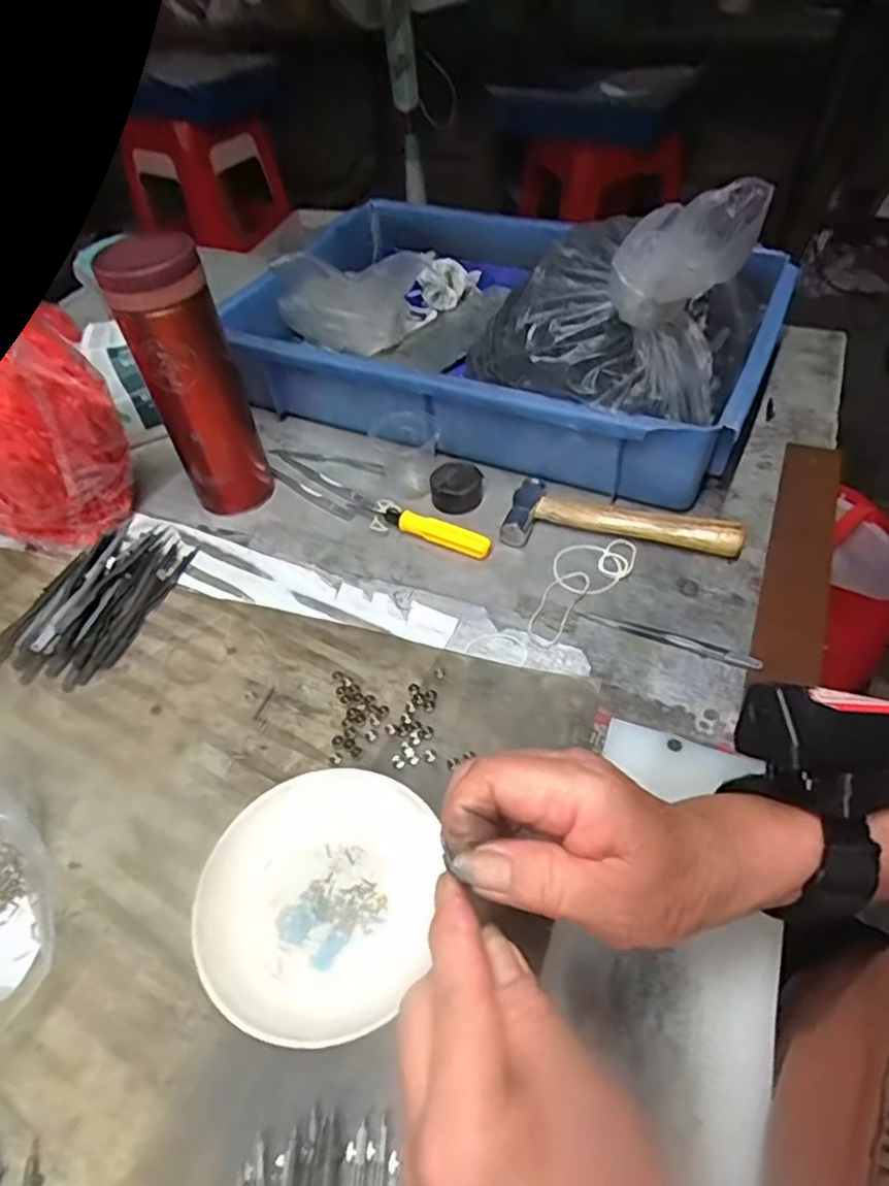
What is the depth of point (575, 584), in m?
0.457
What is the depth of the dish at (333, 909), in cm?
32.5
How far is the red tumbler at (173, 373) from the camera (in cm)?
48.8
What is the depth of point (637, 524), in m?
0.469
